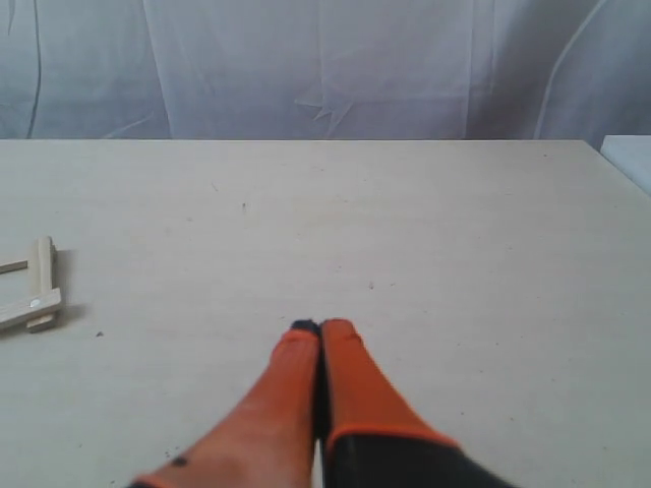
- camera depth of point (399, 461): 6.5 centimeters
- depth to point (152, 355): 35.4 centimeters
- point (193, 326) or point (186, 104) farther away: point (186, 104)
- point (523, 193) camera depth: 54.7 centimeters
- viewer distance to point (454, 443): 29.7 centimeters
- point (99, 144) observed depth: 66.1 centimeters
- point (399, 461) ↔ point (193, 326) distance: 33.4 centimeters
